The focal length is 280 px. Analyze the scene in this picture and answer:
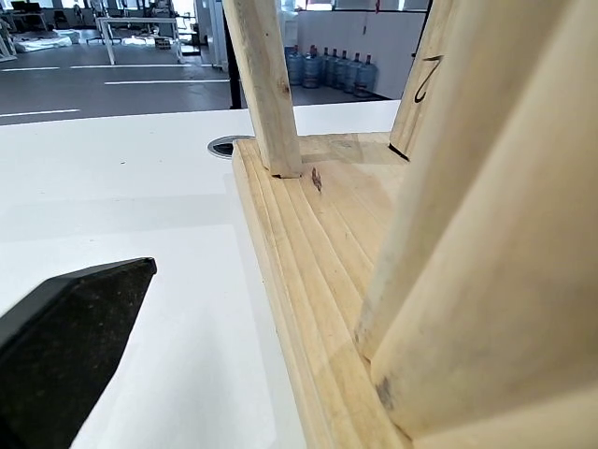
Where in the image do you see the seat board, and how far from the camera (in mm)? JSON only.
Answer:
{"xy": [323, 244], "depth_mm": 140}

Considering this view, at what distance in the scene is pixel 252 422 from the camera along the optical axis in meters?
0.107

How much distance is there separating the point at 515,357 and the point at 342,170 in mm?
177

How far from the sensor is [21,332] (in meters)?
0.049

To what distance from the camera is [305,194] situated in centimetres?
17.9

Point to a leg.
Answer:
(418, 112)

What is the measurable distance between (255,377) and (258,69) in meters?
0.161

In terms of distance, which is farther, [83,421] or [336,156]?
[336,156]

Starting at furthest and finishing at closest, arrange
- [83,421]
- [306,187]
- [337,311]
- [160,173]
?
[160,173], [306,187], [337,311], [83,421]

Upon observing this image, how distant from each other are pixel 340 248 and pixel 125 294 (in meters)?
0.091

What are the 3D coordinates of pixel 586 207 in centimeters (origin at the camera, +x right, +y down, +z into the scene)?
(4.4, -0.6, 4.3)

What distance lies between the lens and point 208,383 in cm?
11.8

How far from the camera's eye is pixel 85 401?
0.209 feet

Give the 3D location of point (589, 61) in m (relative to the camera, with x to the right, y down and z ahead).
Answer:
(0.041, -0.026, 0.039)

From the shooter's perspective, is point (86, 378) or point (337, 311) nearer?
point (86, 378)

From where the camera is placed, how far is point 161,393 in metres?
0.115

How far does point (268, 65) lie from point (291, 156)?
53mm

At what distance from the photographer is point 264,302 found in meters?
0.147

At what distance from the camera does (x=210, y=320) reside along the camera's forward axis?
14.0 cm
